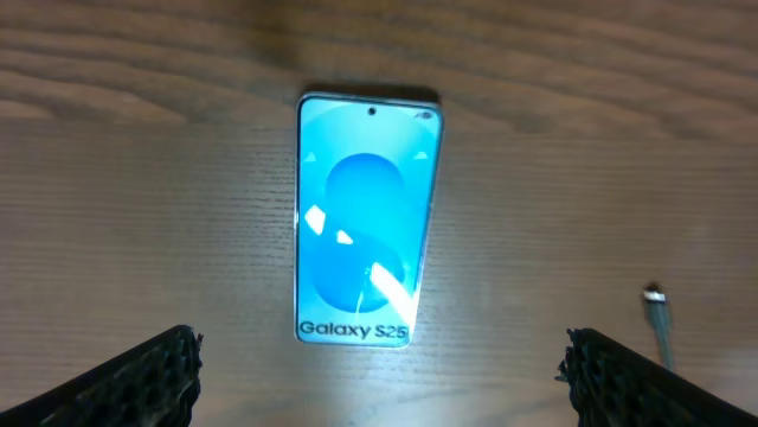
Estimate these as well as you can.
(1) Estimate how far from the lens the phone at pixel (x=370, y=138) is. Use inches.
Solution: Approximately 7.3 inches
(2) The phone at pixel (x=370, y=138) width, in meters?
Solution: Approximately 0.069 meters
